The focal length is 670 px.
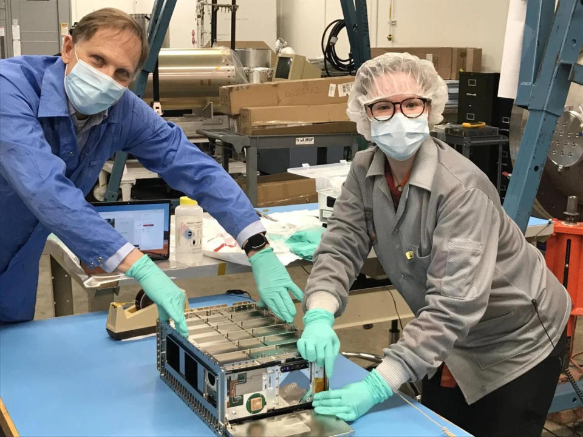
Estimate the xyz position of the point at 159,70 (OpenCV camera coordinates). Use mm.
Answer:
(-940, -1053, 4797)

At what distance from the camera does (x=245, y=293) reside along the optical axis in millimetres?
2035

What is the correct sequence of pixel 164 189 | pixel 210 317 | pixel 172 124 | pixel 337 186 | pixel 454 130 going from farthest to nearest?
pixel 164 189, pixel 454 130, pixel 337 186, pixel 172 124, pixel 210 317

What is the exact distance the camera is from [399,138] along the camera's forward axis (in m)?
1.43

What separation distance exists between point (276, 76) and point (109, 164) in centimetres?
161

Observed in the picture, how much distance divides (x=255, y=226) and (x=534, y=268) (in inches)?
26.6

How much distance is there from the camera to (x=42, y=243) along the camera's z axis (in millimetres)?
1720

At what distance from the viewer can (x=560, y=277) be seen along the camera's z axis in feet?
8.14

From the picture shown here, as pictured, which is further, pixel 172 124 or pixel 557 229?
pixel 557 229

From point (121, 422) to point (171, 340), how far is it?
0.20 metres

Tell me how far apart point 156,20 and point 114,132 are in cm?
238

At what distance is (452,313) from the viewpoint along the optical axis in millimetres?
1283

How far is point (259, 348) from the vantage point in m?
1.26

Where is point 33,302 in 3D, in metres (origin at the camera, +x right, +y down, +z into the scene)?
(-0.67, 0.22, 1.75)

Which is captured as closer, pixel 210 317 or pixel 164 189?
pixel 210 317

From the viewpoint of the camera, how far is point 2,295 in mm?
1684

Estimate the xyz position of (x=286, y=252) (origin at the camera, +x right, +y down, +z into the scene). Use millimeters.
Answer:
(-16, 107, 2104)

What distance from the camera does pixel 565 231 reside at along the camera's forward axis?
2.46 metres

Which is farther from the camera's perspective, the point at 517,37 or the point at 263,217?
the point at 263,217

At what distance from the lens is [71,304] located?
236cm

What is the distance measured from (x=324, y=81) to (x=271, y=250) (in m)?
3.17

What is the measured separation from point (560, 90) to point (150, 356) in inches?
55.5

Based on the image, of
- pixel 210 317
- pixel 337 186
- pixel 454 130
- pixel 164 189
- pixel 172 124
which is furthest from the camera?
pixel 164 189
